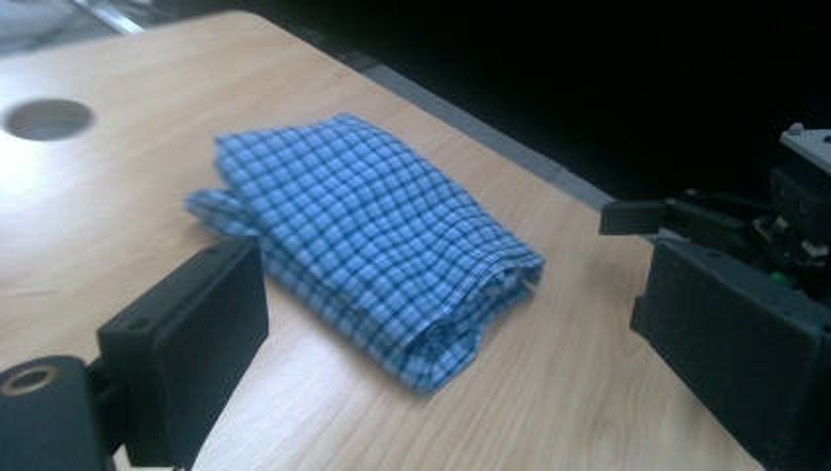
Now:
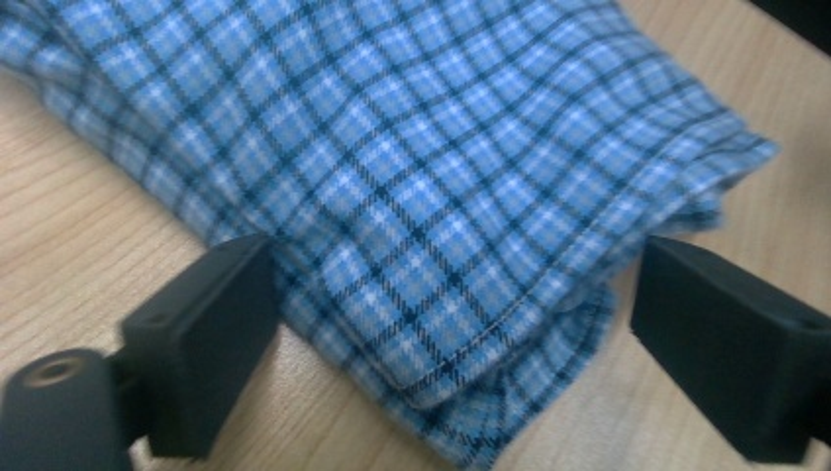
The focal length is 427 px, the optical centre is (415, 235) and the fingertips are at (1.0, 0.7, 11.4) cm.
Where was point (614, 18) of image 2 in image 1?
[473, 209]
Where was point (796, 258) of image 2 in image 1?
[585, 314]
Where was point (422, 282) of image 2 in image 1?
[399, 302]
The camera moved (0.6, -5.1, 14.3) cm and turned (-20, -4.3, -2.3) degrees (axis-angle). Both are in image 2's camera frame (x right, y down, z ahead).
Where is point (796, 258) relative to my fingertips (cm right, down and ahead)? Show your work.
In image 1: (585, 314)
Lens distortion: small
With the camera's turn undone = (585, 314) rotated by (20, 4.3, 2.3) degrees = (622, 171)
Parallax in x = 622 - 796 = -174 px
Pixels from centre = 622 - 415 = 207 px
Depth = (focal length · move right - pixels from centre · move ahead) / parallax = (427 · 0.6 - 207 · 14.3) / (-174) = (256.2 - 2960.1) / (-174) = -2703.9 / (-174) = 15.5 cm
Right of the camera ≈ 14.0 cm
Down from the camera ≈ 0.8 cm
Offset = (right, down, depth) - fingertips = (14.0, 0.8, 15.5) - (1.0, 0.7, 11.4) = (13.0, 0.1, 4.1) cm
Between the fingers? no
